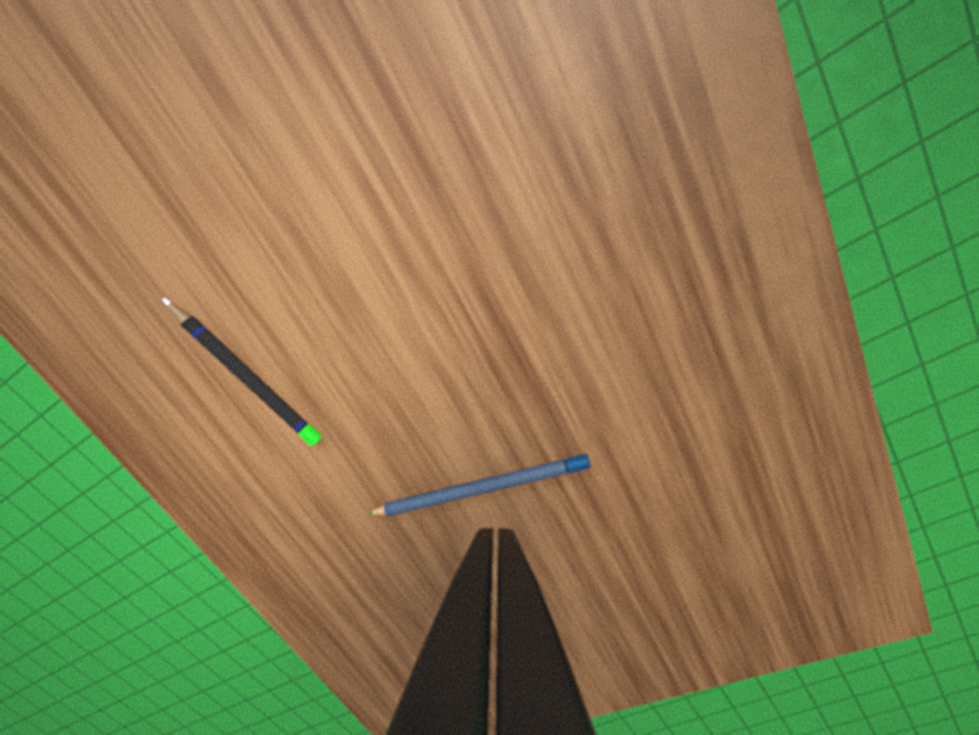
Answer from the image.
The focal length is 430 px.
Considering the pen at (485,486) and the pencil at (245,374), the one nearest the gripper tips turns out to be the pen.
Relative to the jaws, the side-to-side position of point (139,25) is 14 cm to the left.
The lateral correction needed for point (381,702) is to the left.
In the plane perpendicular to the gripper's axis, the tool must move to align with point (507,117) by 0 cm to the right and 11 cm up.
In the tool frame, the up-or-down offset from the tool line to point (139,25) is 15 cm up.
